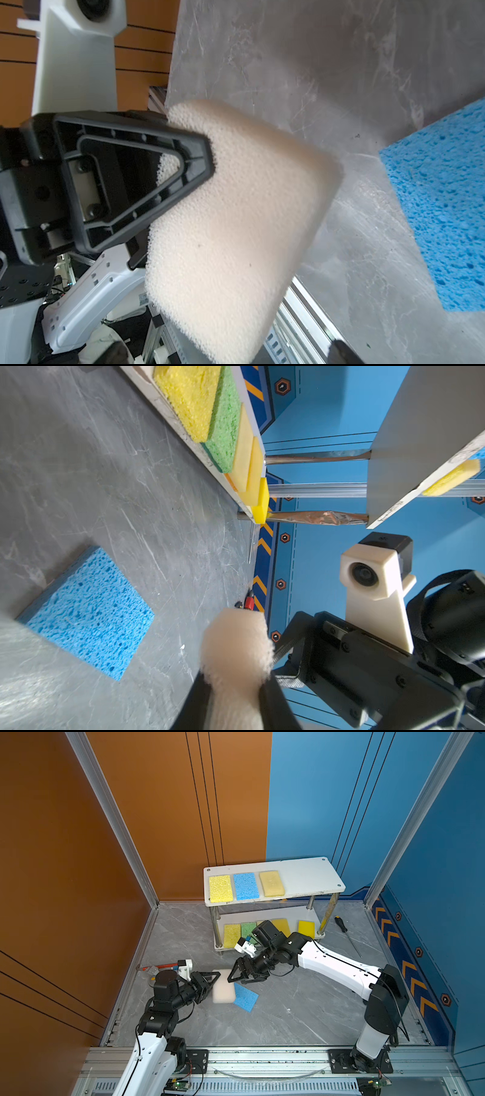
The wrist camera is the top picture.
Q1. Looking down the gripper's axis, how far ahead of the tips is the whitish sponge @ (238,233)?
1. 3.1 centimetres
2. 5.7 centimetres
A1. 1

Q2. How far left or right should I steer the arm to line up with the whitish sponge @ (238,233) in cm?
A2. right: 0.6 centimetres

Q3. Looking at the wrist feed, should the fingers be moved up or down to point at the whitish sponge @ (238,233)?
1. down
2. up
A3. 2

